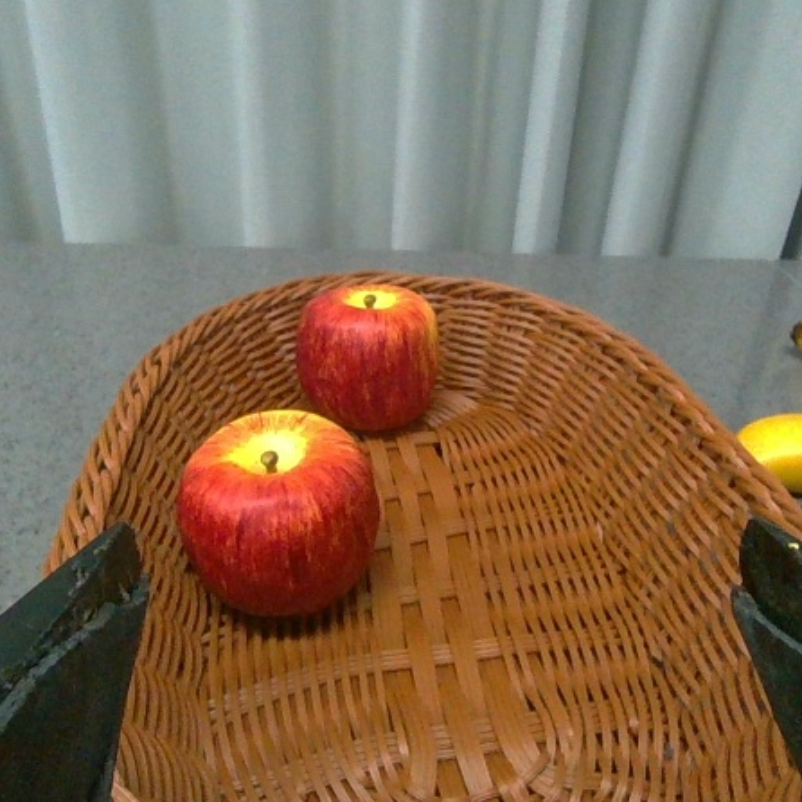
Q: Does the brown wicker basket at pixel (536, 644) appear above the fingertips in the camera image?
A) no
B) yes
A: A
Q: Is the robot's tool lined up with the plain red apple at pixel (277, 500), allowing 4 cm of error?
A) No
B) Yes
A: A
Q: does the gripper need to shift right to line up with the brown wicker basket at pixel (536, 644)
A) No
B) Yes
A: B
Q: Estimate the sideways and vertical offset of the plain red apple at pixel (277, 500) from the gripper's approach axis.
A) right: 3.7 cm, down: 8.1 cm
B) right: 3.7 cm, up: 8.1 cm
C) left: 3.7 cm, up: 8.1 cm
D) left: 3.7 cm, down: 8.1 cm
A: D
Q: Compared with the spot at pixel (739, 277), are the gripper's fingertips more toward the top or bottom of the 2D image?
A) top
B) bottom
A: B
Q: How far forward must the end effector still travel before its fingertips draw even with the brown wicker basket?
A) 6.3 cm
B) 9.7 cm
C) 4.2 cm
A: B
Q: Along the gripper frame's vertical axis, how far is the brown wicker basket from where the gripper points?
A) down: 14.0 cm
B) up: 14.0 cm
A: A
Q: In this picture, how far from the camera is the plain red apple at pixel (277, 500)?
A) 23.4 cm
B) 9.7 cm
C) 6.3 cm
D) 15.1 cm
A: A
